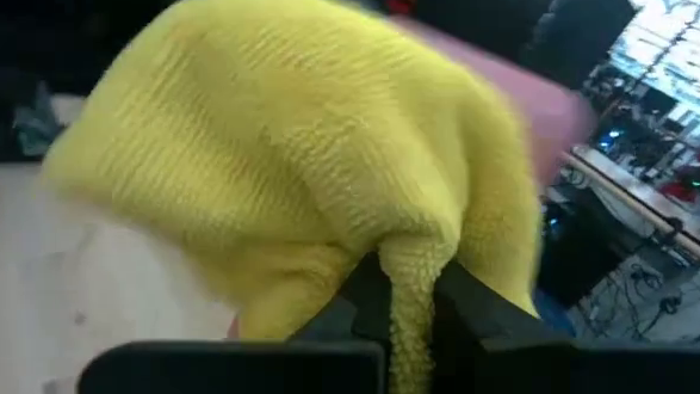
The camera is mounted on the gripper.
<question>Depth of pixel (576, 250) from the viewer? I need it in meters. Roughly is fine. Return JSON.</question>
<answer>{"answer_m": 2.10}</answer>
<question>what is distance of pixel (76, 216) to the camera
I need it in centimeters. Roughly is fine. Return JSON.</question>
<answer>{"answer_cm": 52}</answer>
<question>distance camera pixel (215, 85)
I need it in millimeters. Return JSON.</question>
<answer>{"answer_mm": 90}</answer>
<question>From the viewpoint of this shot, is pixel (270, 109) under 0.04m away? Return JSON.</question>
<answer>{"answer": false}</answer>
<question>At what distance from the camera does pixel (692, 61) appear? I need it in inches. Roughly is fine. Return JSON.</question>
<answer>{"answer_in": 107}</answer>
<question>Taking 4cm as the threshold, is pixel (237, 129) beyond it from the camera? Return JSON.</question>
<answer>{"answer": true}</answer>
